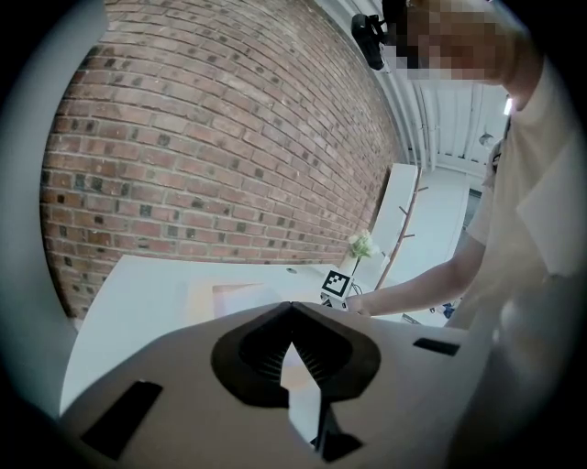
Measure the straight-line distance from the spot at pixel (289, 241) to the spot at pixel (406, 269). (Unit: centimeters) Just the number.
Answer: 184.3
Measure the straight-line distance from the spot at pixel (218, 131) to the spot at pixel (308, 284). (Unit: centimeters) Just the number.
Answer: 73.2
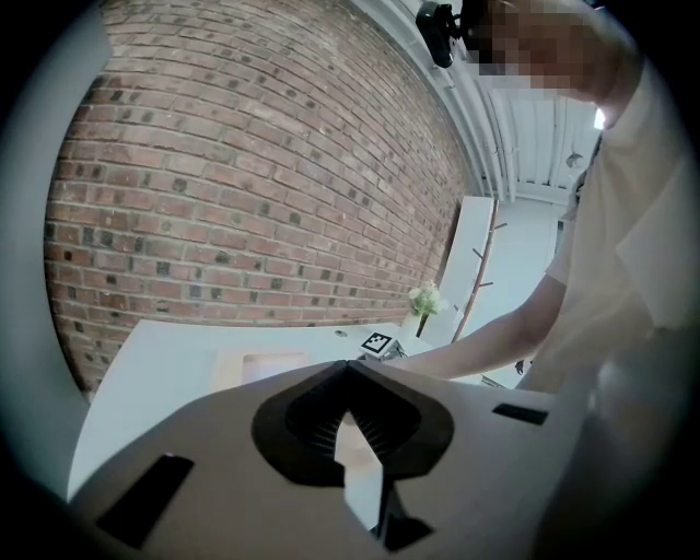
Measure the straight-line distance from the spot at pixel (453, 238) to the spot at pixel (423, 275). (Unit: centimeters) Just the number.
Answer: 59.8
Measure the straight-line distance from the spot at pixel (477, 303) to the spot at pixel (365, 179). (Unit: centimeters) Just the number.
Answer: 189.9
